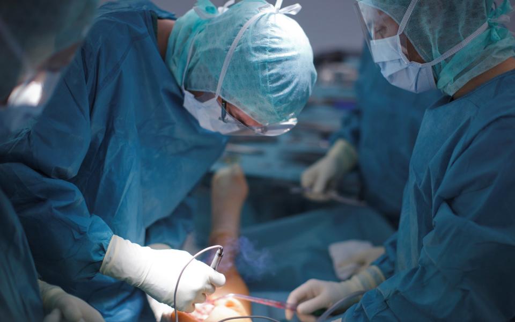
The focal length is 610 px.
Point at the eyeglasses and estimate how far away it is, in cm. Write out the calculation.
Position in the image: (254, 129)
Opposite edges: (220, 118), (289, 130)
Size in pixels = sqrt((289 - 220)**2 + (130 - 118)**2) = 70 px
Real size ~ 12.4 cm
Depth = focal length * real size / size in pixels = 610 * 12.4 / 70 = 108.1 cm
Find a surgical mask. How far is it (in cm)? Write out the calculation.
Position in the image: (208, 114)
Opposite edges: (184, 96), (234, 132)
Size in pixels = sqrt((234 - 184)**2 + (132 - 96)**2) = 62 px
Real size ~ 10.8 cm
Depth = focal length * real size / size in pixels = 610 * 10.8 / 62 = 106.3 cm
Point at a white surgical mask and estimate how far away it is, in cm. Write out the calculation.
Position in the image: (401, 66)
Opposite edges: (370, 41), (430, 89)
Size in pixels = sqrt((430 - 370)**2 + (89 - 41)**2) = 77 px
Real size ~ 12.2 cm
Depth = focal length * real size / size in pixels = 610 * 12.2 / 77 = 96.6 cm
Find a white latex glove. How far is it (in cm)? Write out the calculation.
Position in the image: (160, 272)
Opposite edges: (105, 254), (214, 290)
Size in pixels = sqrt((214 - 105)**2 + (290 - 254)**2) = 115 px
Real size ~ 17.6 cm
Depth = focal length * real size / size in pixels = 610 * 17.6 / 115 = 93.4 cm
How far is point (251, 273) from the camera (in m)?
1.24
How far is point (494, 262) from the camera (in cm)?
81.7
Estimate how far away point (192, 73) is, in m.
1.03
